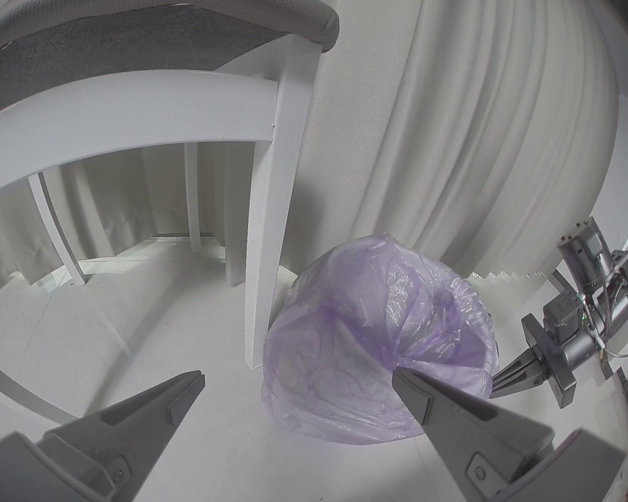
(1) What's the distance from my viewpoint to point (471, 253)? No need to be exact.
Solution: 0.65 meters.
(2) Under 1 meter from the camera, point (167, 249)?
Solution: Yes.
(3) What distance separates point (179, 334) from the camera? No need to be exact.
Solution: 0.33 meters.
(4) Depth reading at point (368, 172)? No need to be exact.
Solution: 0.36 meters.
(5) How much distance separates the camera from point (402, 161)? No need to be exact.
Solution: 0.41 meters.
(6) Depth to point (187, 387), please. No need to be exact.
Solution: 0.07 meters.
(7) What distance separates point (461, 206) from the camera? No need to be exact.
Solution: 0.56 meters.
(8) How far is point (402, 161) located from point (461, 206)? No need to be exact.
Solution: 0.31 meters.
